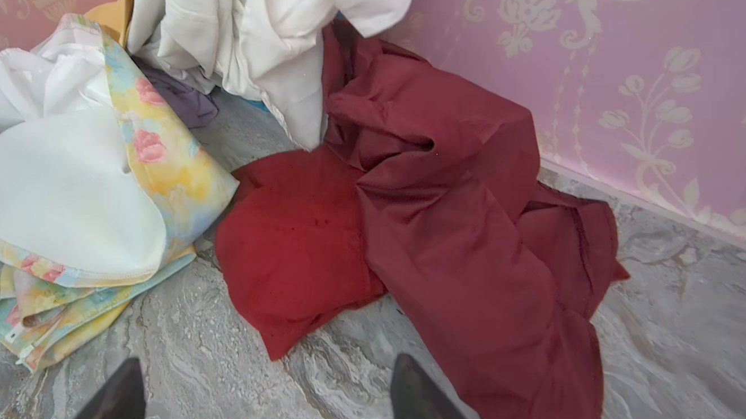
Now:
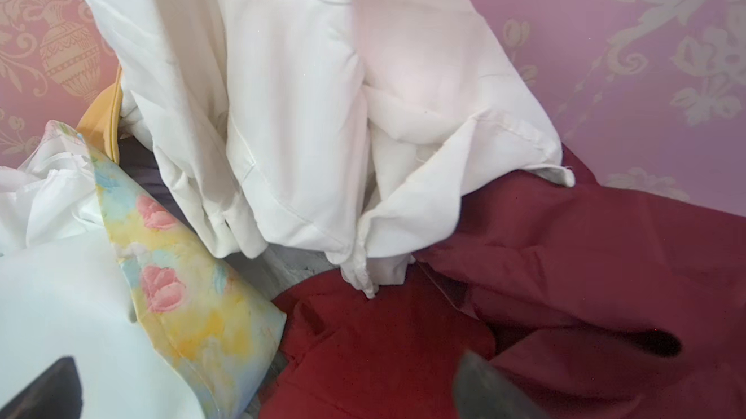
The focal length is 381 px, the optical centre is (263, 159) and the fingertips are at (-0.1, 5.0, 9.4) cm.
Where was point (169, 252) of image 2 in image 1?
[156, 122]
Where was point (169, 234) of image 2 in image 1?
[157, 109]
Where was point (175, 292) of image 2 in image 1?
[158, 151]
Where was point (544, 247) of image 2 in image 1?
[393, 102]
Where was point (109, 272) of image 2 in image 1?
[108, 139]
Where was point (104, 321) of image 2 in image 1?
[104, 173]
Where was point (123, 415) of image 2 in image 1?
[118, 234]
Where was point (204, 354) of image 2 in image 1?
[172, 193]
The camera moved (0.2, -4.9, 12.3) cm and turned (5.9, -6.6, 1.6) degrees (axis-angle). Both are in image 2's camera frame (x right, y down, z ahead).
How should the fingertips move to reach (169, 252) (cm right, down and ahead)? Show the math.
Match in image 1: (156, 122)
Lens distortion: small, but non-square pixels can throw off triangulation
Depth ≈ 26.0 cm
Right of the camera ≈ -6.5 cm
Down from the camera ≈ 6.0 cm
Offset = (right, down, depth) − fingertips = (-6.5, 6.0, 26.0) − (-0.1, 5.0, 9.4) = (-6.4, 1.0, 16.6) cm
Between the fingers? no
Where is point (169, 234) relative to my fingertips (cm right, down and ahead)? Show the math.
Match in image 1: (157, 109)
Lens distortion: small, but non-square pixels can throw off triangulation
Depth ≈ 26.4 cm
Right of the camera ≈ -6.6 cm
Down from the camera ≈ 4.9 cm
Offset = (right, down, depth) − fingertips = (-6.6, 4.9, 26.4) − (-0.1, 5.0, 9.4) = (-6.5, -0.1, 17.0) cm
Between the fingers? no
